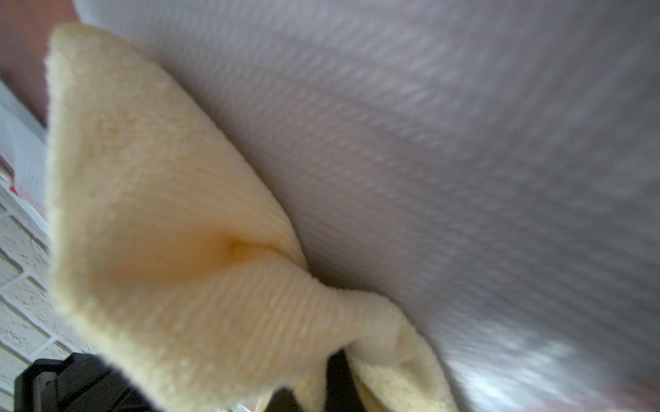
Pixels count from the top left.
How far does the camera sit from the bag at (464, 178), in centimetres? Around 4.4 centimetres.
Which sits in front relative to the camera, the spot at pixel (223, 138) or the spot at pixel (526, 241)? The spot at pixel (526, 241).
Find the distance between the spot at pixel (198, 112) and the camera. Answer in centimetres. Around 6.3 centimetres.
